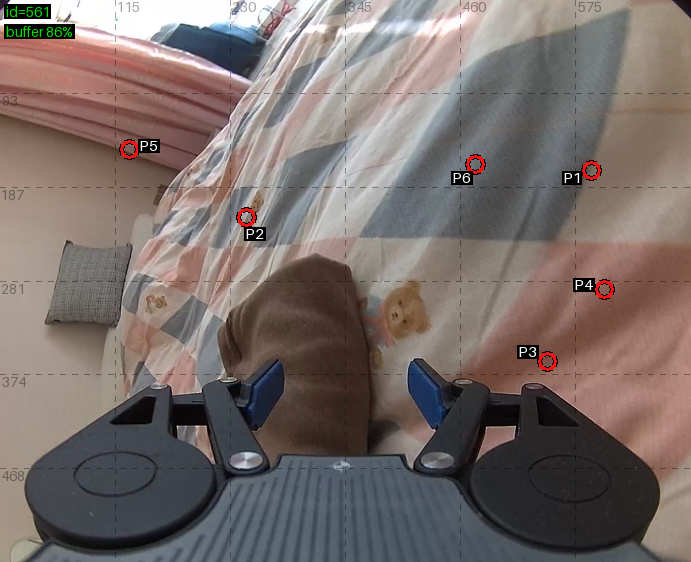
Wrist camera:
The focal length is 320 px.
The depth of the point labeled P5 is 1.525 meters.
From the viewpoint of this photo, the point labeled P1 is 0.115 meters away.
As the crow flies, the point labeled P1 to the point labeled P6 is 0.076 meters.
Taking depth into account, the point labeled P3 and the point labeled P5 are 2.169 meters apart.
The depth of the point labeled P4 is 0.103 meters.
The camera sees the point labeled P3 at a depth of 0.119 meters.
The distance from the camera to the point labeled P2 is 0.519 meters.
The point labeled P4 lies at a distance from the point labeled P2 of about 0.512 meters.
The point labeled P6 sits 0.177 meters from the camera.
